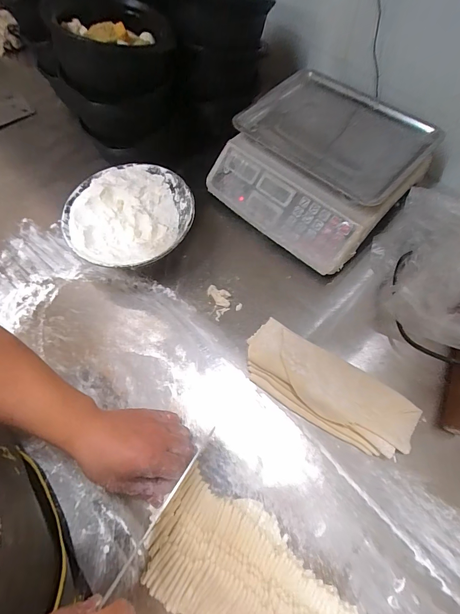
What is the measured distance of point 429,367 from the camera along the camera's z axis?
46.3cm

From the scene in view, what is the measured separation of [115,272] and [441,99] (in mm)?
744

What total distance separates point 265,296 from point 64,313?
0.317m

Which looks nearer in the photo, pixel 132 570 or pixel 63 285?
pixel 132 570

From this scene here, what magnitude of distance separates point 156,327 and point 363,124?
484 mm

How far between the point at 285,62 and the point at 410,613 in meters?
0.836

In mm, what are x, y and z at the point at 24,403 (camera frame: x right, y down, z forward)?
(-204, 96, 324)

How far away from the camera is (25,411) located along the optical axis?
1.063 feet

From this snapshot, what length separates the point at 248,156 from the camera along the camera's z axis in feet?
1.768

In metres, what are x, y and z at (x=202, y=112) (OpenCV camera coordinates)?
(-0.050, -0.352, 0.590)

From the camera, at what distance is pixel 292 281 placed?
52.7cm

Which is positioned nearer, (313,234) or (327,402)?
(327,402)

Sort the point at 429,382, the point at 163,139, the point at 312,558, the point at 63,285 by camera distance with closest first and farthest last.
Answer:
the point at 312,558
the point at 429,382
the point at 63,285
the point at 163,139

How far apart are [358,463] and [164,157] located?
2.004 feet

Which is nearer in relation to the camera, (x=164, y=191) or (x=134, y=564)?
(x=134, y=564)

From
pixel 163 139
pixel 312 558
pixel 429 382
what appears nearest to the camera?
pixel 312 558

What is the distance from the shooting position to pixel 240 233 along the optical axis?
22.04 inches

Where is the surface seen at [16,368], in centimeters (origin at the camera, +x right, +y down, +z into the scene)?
(-21.3, 6.2, 32.5)

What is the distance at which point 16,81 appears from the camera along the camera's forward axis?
0.799 metres

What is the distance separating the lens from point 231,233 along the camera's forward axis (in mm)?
560

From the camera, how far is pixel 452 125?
0.718 m

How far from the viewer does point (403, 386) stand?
476 mm

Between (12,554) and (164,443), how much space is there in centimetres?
15.3
